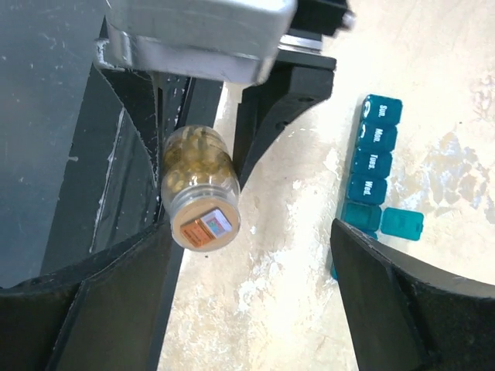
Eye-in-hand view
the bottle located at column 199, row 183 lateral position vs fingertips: 3 centimeters to the left.
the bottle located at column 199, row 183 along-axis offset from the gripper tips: 3 centimeters.
